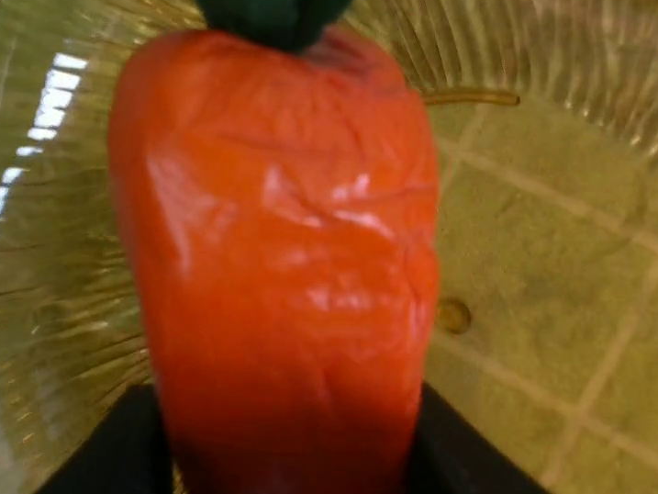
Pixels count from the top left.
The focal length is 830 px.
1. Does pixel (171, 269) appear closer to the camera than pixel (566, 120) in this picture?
yep
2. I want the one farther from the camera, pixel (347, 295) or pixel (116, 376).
pixel (116, 376)
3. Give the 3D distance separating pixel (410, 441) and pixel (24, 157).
132 millimeters
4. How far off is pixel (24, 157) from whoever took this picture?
193 millimeters
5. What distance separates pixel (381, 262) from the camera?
93 millimeters
